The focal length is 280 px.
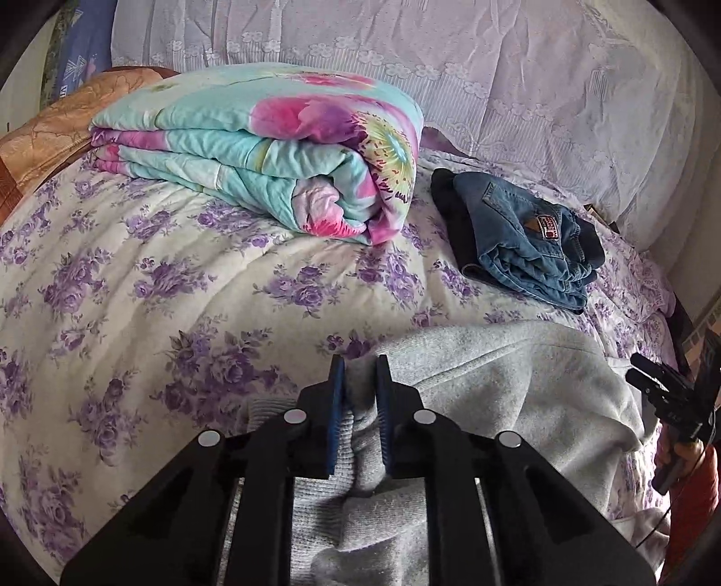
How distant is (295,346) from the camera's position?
0.526ft

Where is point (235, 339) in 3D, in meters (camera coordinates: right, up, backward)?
(-0.073, -0.026, -0.152)

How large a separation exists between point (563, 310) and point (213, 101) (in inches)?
20.24

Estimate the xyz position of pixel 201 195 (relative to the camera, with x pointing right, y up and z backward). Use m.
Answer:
(-0.152, 0.097, -0.225)

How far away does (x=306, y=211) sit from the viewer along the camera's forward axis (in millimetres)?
216

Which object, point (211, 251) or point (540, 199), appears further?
point (540, 199)

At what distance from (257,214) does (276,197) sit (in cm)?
2.9

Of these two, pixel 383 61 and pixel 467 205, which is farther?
pixel 383 61

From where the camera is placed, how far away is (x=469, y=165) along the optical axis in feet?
1.672

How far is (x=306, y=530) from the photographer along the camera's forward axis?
73 mm

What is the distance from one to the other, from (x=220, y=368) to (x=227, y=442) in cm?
8.2

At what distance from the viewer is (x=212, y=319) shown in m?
0.154

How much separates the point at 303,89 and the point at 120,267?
248 millimetres

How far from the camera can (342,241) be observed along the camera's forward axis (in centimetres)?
24.0

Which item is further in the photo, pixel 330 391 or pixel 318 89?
pixel 318 89

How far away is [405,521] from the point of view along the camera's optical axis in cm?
8.2

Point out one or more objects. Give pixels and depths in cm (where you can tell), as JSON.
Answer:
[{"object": "dark garment", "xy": [451, 212], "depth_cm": 35.7}, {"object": "white lace cover", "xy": [496, 68]}, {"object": "purple-flowered bedspread", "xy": [135, 293], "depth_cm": 14.1}]

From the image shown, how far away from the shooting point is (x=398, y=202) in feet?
0.726
